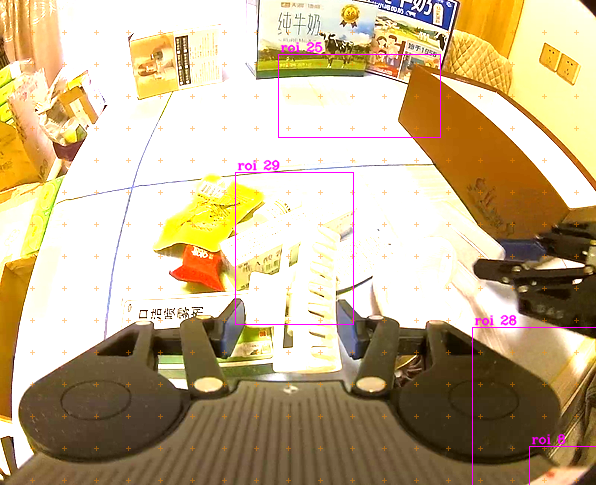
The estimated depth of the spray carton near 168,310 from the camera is 0.175 meters.
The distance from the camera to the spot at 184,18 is 0.991 meters.
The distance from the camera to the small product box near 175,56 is 0.408 meters.
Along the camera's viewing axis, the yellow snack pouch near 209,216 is 0.250 meters out.
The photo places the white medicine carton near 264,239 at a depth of 0.213 meters.
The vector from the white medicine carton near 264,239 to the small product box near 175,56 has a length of 0.439 meters.
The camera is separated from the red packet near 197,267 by 0.204 meters.
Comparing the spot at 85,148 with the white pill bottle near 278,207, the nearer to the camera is the white pill bottle near 278,207.
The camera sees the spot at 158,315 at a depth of 0.172 meters.
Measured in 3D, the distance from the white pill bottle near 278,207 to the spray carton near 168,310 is 0.133 meters.
